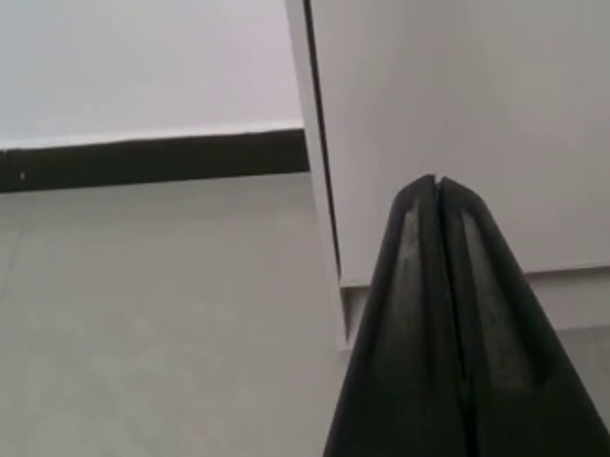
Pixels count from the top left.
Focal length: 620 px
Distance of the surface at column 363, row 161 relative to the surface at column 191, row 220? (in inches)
13.3 in
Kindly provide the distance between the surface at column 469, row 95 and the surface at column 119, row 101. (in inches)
15.9 in
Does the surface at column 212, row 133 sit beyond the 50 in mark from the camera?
no
